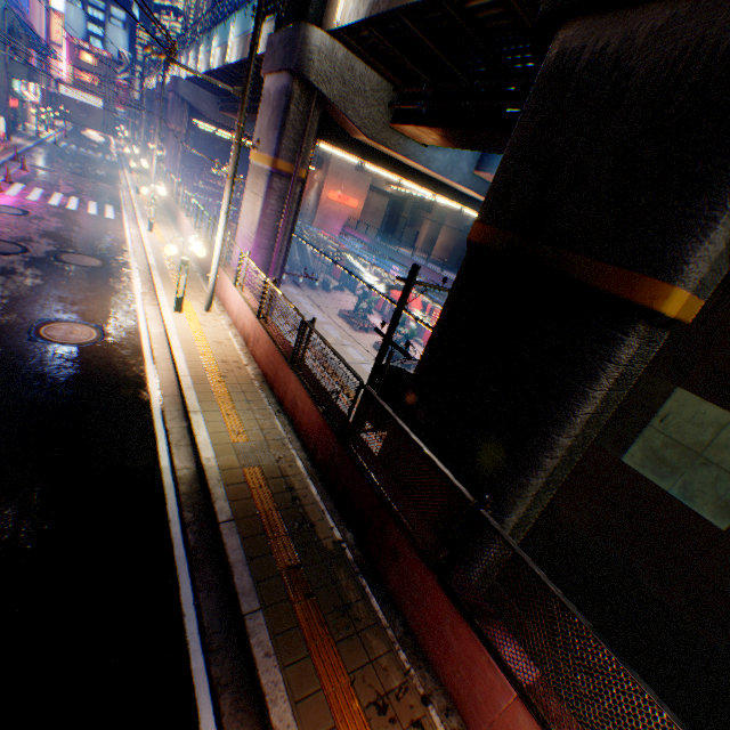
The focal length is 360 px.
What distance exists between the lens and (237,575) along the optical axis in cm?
479

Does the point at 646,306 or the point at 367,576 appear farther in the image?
the point at 367,576

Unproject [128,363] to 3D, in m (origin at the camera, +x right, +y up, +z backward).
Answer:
(-5.45, 0.04, -8.41)

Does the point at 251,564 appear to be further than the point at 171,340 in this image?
No

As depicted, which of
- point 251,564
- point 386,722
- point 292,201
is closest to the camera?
point 386,722

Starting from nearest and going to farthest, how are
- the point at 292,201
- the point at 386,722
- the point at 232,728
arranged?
the point at 232,728 < the point at 386,722 < the point at 292,201

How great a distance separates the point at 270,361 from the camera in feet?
29.9

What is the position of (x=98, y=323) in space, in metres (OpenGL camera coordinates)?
(-6.93, 1.08, -9.50)

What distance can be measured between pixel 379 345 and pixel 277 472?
25281 millimetres

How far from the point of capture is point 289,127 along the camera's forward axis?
13.6m

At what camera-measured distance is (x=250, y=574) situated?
486cm

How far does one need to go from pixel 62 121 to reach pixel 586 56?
83.9 m

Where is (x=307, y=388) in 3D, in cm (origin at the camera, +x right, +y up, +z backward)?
(-117, -48, -744)

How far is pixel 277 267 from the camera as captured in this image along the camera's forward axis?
16281 mm

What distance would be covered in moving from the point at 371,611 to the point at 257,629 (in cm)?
152

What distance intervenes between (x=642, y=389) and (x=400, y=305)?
9.47 metres

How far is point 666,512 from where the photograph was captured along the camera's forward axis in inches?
454

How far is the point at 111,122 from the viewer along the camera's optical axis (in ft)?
225

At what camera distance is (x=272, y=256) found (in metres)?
15.9

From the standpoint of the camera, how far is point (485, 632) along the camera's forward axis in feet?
12.9

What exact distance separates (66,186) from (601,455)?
30.9 metres

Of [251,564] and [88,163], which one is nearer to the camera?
[251,564]

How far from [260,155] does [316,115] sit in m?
2.81
